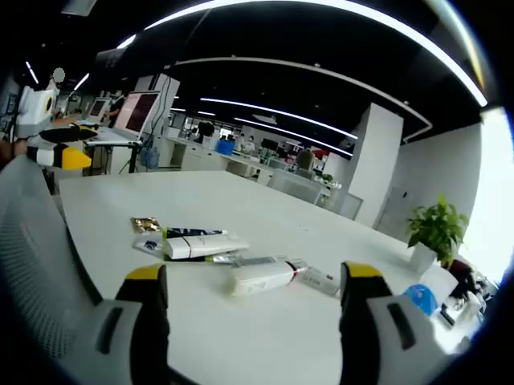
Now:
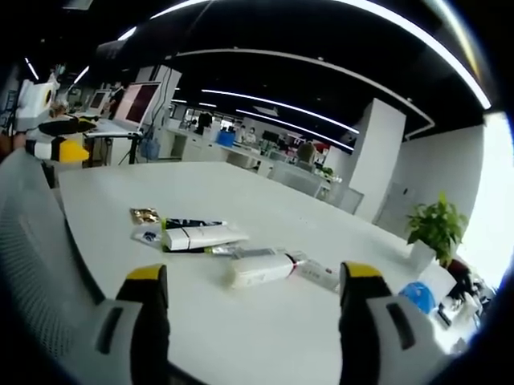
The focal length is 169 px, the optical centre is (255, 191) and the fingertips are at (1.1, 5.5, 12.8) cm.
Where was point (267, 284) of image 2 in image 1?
[267, 292]
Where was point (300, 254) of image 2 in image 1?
[300, 262]
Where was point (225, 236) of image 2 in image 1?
[225, 244]
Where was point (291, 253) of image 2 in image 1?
[291, 261]
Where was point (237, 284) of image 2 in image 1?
[237, 292]
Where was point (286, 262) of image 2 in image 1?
[286, 269]
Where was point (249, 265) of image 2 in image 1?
[250, 273]
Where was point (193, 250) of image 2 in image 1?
[194, 259]
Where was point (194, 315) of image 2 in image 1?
[196, 322]
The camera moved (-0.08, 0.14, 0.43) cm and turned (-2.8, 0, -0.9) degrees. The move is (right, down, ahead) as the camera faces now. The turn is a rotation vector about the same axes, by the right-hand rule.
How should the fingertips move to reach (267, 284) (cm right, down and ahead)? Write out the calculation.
Match in image 1: (267, 292)
Lens distortion: too large to triangulate
Depth by eye: about 26.0 cm
Right of the camera: about 2.1 cm
Down from the camera: about 16.1 cm
From the fingertips = (right, down, depth) - fingertips = (2.1, 16.1, 26.0) - (1.1, 5.5, 12.8) = (1.0, 10.6, 13.2) cm
Is that point where the fingertips would close? no
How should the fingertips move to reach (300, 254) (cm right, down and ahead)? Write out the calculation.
Match in image 1: (300, 262)
Lens distortion: small
With the camera's turn undone = (300, 262) rotated by (2.8, 0, 0.9) degrees = (298, 253)
Shift in x = 298 - 300 = -2 px, too small to triangulate
Depth by eye: about 31.9 cm
Right of the camera: about 9.3 cm
Down from the camera: about 12.9 cm
From the fingertips = (right, down, depth) - fingertips = (9.3, 12.9, 31.9) - (1.1, 5.5, 12.8) = (8.2, 7.4, 19.1) cm
Is that point where the fingertips would close? no
